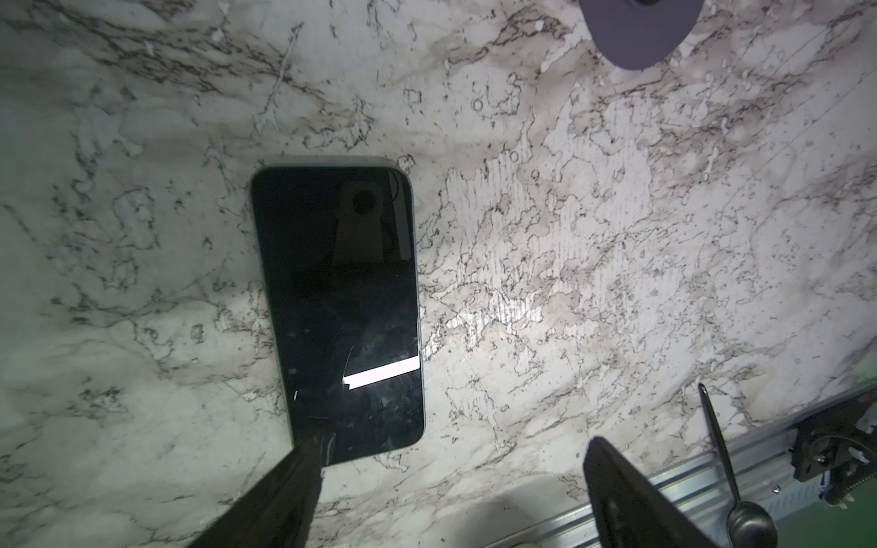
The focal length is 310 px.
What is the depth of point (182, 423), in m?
0.153
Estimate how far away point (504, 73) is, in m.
0.154
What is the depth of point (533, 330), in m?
0.196
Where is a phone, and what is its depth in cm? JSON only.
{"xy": [333, 215], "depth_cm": 14.1}
